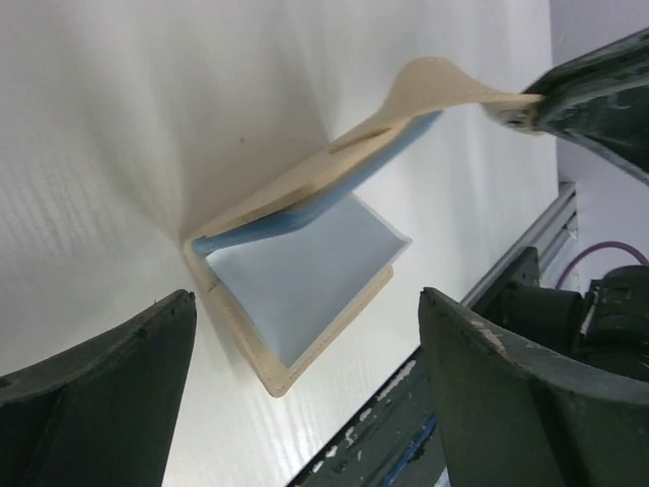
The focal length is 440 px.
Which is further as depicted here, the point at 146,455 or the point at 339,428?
the point at 339,428

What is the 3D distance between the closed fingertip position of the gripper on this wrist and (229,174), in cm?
7.0

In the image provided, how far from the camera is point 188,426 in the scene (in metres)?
0.18

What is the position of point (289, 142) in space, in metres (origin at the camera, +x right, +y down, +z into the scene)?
(-0.017, -0.049, 0.211)

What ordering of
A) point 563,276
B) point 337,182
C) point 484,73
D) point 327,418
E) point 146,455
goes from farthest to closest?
point 563,276, point 484,73, point 327,418, point 337,182, point 146,455

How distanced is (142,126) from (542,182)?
1.556ft

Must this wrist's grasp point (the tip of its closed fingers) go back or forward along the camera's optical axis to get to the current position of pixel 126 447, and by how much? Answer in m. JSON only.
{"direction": "back", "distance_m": 0.059}

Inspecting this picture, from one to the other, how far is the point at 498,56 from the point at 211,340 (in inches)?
14.12

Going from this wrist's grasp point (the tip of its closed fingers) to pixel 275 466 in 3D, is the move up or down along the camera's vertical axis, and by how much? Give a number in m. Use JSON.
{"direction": "down", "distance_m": 0.092}

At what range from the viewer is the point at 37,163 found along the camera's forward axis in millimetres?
132

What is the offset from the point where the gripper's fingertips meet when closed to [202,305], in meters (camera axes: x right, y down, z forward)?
(-0.044, 0.007, 0.031)

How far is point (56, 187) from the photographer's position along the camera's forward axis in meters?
0.14

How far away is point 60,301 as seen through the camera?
139mm

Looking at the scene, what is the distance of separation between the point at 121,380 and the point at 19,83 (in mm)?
99

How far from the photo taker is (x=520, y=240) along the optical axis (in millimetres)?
466

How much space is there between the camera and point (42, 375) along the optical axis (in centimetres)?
7.6

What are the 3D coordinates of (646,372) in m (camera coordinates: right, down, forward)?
(0.229, 0.092, 0.315)

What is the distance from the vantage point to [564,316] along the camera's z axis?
1.213 feet

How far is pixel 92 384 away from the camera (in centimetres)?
7.7

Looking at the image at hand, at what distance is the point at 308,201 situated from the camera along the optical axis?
12.3 cm

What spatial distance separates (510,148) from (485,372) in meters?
0.39

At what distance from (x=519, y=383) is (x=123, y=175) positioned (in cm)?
13.8

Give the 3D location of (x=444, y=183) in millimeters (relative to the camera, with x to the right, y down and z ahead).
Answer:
(90, -45, 332)

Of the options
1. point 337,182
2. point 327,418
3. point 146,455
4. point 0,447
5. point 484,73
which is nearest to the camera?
point 0,447

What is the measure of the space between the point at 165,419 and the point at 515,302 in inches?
14.09

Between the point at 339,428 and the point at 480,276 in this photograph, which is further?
the point at 480,276

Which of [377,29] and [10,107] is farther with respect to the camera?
[377,29]
